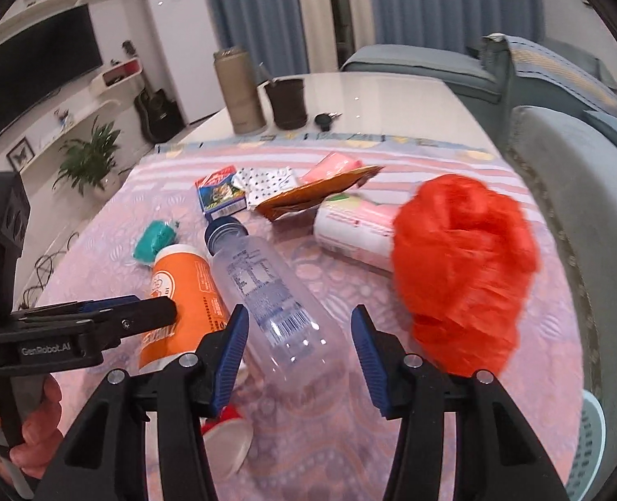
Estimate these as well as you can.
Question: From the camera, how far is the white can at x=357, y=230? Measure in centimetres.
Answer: Roughly 18.6 centimetres.

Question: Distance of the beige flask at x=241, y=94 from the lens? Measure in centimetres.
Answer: Roughly 39.9 centimetres.

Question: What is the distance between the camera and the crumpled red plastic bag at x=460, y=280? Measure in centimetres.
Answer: Roughly 10.9 centimetres.

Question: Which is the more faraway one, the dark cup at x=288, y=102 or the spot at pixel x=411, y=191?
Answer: The dark cup at x=288, y=102.

